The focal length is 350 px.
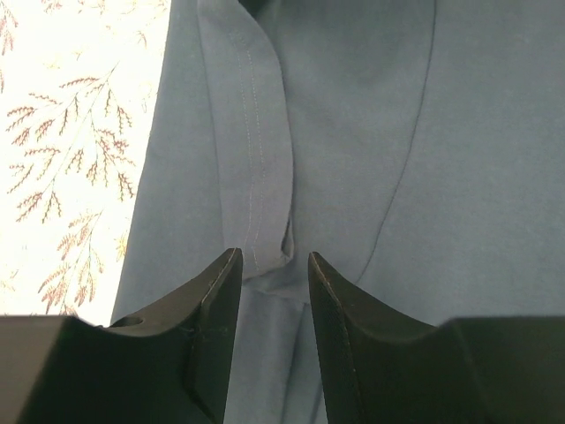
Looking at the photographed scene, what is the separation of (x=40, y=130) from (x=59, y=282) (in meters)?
0.096

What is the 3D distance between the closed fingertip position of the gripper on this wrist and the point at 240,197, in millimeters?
51

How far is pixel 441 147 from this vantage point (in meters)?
0.181

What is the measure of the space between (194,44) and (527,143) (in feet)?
0.624

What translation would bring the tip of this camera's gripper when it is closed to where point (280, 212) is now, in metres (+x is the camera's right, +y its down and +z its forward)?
(0.004, -0.019, 0.030)

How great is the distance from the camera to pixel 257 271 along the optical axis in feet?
0.580

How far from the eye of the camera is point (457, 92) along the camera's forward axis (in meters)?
0.181

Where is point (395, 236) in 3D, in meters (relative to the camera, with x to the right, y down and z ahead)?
(0.061, 0.011, 0.177)

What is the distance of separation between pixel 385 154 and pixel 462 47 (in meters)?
0.070

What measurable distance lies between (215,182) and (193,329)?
13.1cm

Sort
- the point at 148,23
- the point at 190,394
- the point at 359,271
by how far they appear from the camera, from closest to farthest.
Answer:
the point at 190,394
the point at 359,271
the point at 148,23

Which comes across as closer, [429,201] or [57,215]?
[429,201]

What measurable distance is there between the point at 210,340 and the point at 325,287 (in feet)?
0.114

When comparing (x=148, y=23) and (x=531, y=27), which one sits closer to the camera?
(x=531, y=27)

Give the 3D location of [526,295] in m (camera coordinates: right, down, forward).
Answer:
(0.122, 0.039, 0.166)

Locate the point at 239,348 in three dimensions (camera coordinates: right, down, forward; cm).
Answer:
(-1.9, 7.1, 18.4)

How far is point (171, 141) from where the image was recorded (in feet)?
0.659

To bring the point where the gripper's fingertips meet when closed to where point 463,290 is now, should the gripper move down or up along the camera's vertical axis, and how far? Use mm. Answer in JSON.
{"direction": "down", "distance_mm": 19}

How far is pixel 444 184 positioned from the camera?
0.179 m

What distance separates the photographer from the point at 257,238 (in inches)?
7.08

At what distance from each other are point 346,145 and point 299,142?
0.025m

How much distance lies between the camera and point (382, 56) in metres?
0.188

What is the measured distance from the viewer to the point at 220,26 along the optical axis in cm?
19.5

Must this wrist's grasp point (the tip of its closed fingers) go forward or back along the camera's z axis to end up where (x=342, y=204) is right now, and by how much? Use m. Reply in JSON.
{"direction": "forward", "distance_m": 0.033}

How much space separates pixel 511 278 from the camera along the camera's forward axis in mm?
167

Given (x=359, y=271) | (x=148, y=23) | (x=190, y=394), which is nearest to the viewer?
(x=190, y=394)

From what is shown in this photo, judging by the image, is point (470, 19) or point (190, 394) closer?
point (190, 394)
